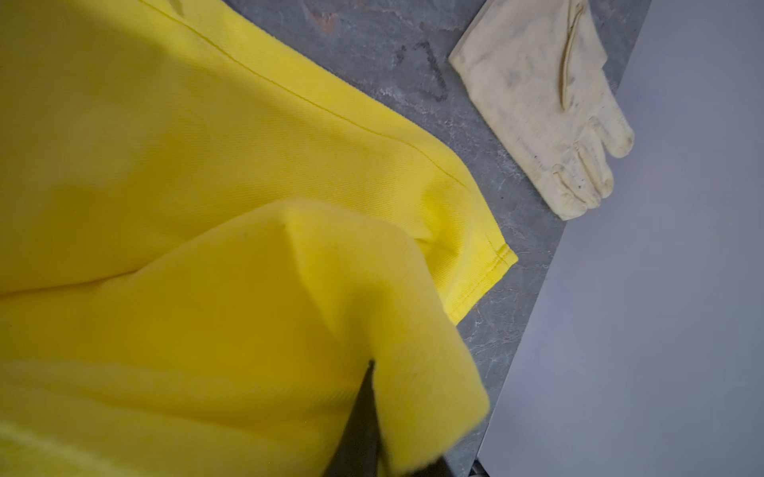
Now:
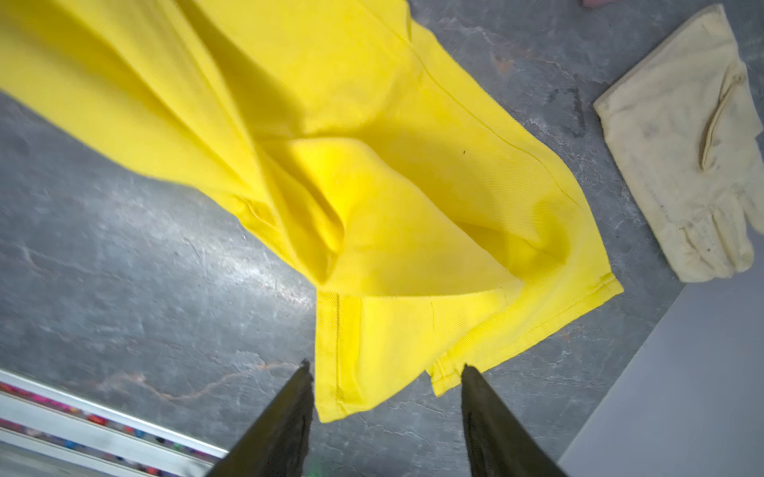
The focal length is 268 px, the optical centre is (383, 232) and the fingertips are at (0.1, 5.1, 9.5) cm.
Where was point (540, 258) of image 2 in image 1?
[435, 253]
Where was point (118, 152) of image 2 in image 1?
out of view
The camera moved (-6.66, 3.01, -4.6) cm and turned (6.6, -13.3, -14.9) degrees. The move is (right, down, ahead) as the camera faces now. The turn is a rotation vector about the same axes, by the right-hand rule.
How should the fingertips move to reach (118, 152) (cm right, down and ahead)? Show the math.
In image 1: out of view, so can't triangulate
Depth ~ 17.4 cm
Right of the camera ~ -17.3 cm
Down from the camera ~ -4.8 cm
From the fingertips = (right, down, depth) - fingertips = (-17.3, -4.8, 17.4) - (0.1, 5.1, 9.5) = (-17.4, -9.9, 7.9) cm
Between the fingers? no
